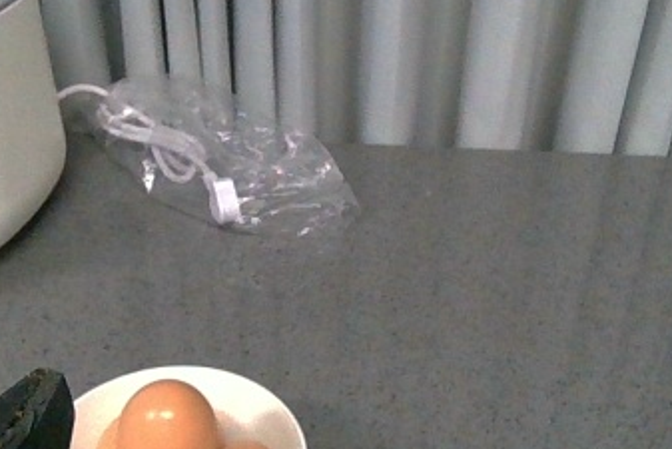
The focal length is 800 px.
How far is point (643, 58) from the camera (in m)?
0.693
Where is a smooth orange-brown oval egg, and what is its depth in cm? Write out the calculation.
Location: (168, 436)
Edge pixels: (116, 440), (220, 440)
Apparent size = 220 - 116 = 104 px
Real size ~ 4.2 cm
Depth = focal length * real size / apparent size = 800 * 4.2 / 104 = 32.3 cm
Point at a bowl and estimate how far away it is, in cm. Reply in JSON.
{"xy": [254, 416], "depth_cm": 38.1}
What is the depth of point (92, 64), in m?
0.714
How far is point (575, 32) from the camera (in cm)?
70.5
